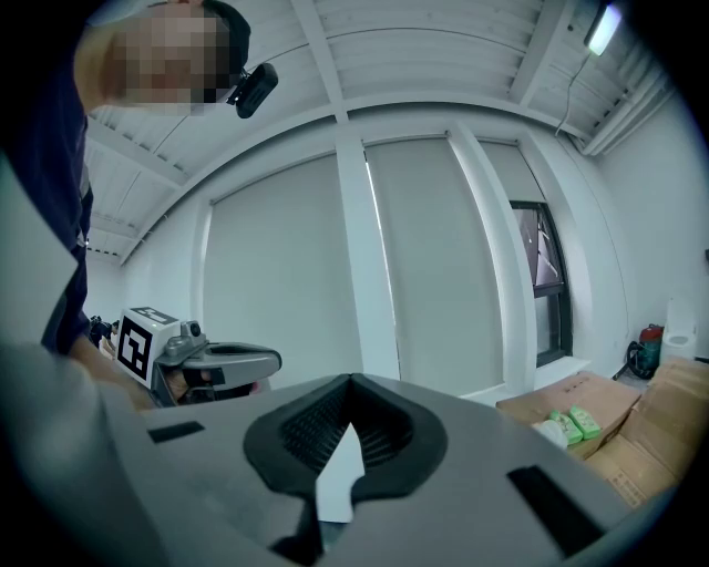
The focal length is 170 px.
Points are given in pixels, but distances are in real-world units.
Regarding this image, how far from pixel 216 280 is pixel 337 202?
4.233ft

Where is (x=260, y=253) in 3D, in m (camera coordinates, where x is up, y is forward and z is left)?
(0.261, 1.211, 0.752)

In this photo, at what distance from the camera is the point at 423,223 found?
1.044 meters

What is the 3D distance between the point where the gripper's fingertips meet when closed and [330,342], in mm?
1018

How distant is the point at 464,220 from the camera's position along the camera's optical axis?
3.279 ft

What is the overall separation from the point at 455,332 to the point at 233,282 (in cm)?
174.3

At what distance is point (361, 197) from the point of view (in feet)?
3.231

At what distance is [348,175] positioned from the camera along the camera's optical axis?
3.334 ft

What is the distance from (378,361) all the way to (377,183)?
3.979 ft

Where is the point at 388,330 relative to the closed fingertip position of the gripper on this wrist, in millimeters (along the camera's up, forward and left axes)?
(-193, 778, -188)

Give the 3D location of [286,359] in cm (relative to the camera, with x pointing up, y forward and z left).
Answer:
(-53.5, 109.9, 49.9)

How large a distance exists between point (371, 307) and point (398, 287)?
24.6 centimetres

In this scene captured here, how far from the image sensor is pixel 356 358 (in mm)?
1023

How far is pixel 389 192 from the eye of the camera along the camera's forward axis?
1.100 metres

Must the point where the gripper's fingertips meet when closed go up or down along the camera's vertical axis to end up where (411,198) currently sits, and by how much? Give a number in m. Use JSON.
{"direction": "up", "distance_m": 0.672}

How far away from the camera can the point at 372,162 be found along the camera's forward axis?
3.747ft

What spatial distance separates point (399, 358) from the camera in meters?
0.990

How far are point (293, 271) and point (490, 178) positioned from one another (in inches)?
59.93

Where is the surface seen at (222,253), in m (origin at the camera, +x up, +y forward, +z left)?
(0.305, 1.295, 1.240)

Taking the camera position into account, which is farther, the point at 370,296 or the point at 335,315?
the point at 335,315

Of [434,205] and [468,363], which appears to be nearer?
[468,363]

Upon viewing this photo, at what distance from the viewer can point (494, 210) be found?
85.2 centimetres

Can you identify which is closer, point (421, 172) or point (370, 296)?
point (370, 296)

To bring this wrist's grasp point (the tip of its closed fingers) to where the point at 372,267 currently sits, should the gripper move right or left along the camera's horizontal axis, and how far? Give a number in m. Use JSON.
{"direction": "right", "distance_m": 0.106}

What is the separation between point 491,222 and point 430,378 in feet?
3.691
